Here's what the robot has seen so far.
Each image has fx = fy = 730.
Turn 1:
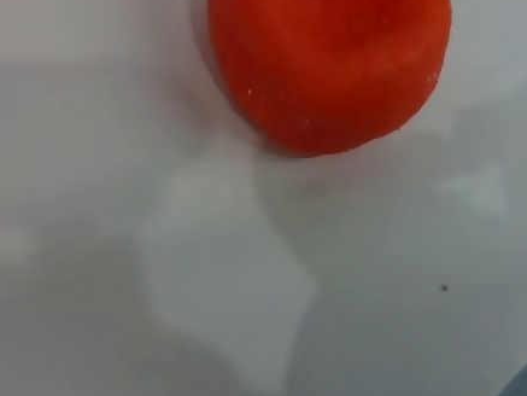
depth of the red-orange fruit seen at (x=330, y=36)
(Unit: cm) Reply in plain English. Along the camera's viewing axis, the red-orange fruit seen at (x=330, y=36) is 22.7 cm out.
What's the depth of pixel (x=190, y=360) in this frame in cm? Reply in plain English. The camera sees pixel (x=190, y=360) at a depth of 23.1 cm.
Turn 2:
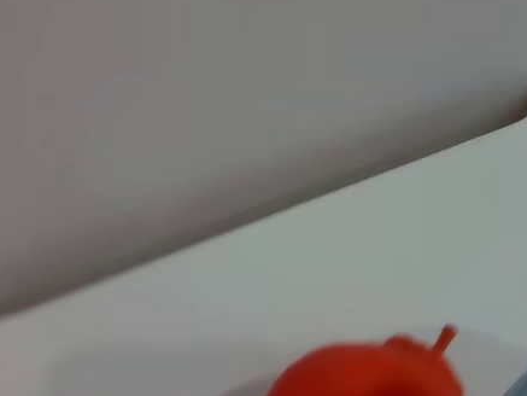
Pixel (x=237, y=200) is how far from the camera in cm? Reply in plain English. Relative to the camera, pixel (x=237, y=200) sits at a depth of 39.2 cm.
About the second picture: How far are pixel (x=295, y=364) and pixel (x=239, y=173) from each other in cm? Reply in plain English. A straight line from pixel (x=295, y=364) to pixel (x=239, y=173) would be 12.8 cm long.
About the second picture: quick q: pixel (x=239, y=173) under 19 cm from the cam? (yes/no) No
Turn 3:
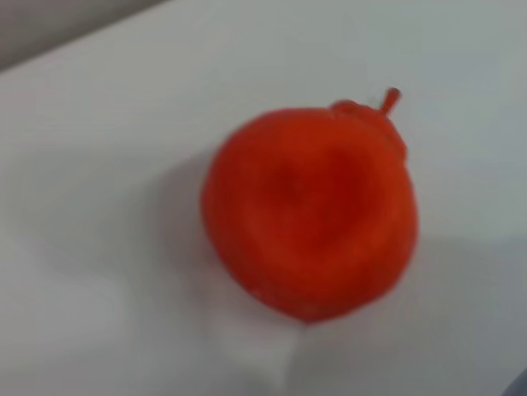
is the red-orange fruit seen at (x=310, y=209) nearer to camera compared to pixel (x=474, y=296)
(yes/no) Yes
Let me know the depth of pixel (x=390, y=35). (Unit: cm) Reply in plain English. Relative to the camera, pixel (x=390, y=35) sits at a depth of 35.5 cm.
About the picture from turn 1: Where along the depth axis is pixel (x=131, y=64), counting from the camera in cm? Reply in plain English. Pixel (x=131, y=64) lies at roughly 25.6 cm from the camera.
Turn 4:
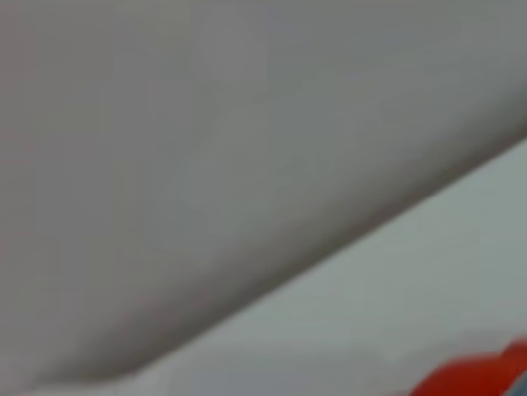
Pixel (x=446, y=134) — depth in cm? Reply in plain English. The camera sees pixel (x=446, y=134) at a depth of 40.3 cm.
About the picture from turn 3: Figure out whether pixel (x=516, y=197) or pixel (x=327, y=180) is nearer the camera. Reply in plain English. Of pixel (x=327, y=180) and pixel (x=516, y=197), the one in front from the camera's view is pixel (x=327, y=180).
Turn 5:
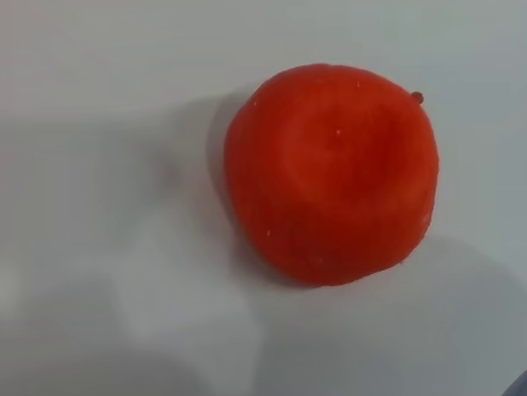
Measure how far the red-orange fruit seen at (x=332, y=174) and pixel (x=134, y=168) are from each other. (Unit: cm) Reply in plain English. The distance of the red-orange fruit seen at (x=332, y=174) from pixel (x=134, y=168) is about 7.9 cm.
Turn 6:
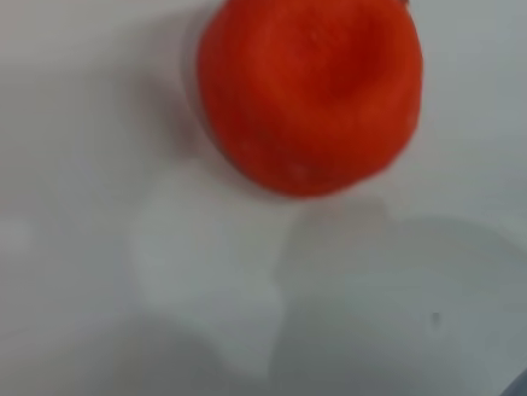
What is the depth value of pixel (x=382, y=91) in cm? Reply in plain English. The distance from the camera to pixel (x=382, y=91) comes out to 24.3 cm.
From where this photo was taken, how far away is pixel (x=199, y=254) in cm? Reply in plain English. The image puts pixel (x=199, y=254) at a depth of 26.3 cm.
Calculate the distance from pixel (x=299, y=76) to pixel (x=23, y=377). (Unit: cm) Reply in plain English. The distance separating pixel (x=299, y=76) and pixel (x=23, y=377) is roughly 13.2 cm.
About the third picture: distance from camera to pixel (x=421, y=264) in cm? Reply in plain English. Pixel (x=421, y=264) is at a depth of 31.2 cm.
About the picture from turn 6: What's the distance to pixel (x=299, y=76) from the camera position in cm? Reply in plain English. The camera sees pixel (x=299, y=76) at a depth of 24.3 cm.
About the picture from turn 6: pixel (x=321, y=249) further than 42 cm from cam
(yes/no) No
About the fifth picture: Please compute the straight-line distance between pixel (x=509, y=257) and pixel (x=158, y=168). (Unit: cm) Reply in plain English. Straight-line distance, pixel (x=509, y=257) to pixel (x=158, y=168): 15.9 cm.
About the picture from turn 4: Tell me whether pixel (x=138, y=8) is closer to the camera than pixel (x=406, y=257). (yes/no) Yes
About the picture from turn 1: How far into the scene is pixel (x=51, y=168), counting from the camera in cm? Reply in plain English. The estimated depth of pixel (x=51, y=168) from the camera is 23.6 cm.
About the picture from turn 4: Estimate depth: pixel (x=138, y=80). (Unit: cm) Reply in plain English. The depth at pixel (x=138, y=80) is 25.8 cm.
